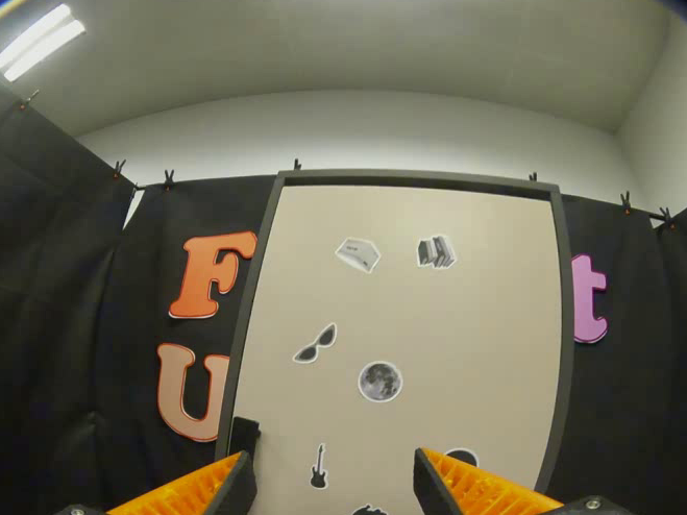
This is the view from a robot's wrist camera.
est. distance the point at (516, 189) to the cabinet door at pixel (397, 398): 12.9 inches
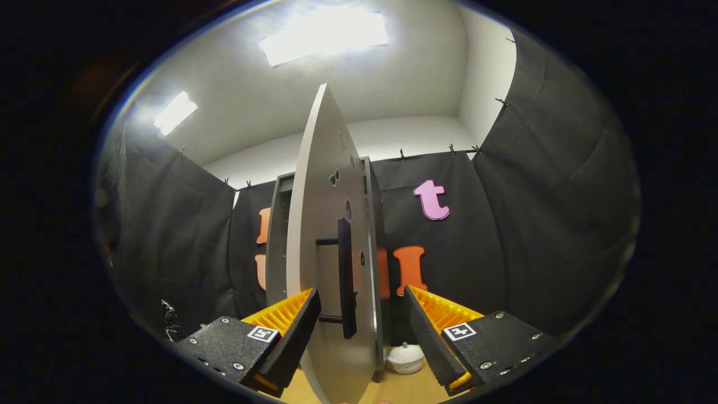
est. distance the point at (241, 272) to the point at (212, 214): 14.9 inches
